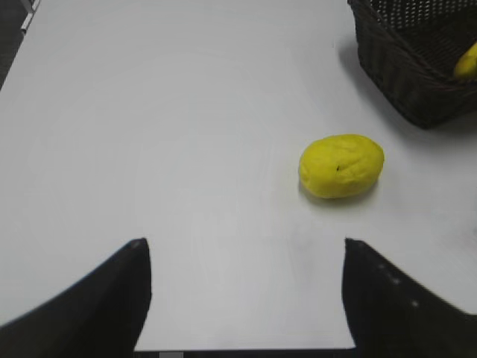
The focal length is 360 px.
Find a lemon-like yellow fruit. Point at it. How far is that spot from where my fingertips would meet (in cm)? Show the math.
Where the fingertips would meet: at (247, 267), depth ≈ 12.0 cm
Lemon-like yellow fruit: at (340, 165), depth ≈ 33.6 cm
Forward = object depth - fingertip depth = 33.6 - 12.0 = 21.6 cm
Right of the fingertips ≈ 9.0 cm
Down from the fingertips ≈ -3.5 cm
Straight-line distance = √(forward² + right² + down²) = √(21.6² + 9.0² + (-3.5)²) = 23.7 cm
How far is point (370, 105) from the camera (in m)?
0.44
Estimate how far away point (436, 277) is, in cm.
33.5
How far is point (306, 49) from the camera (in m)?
0.49
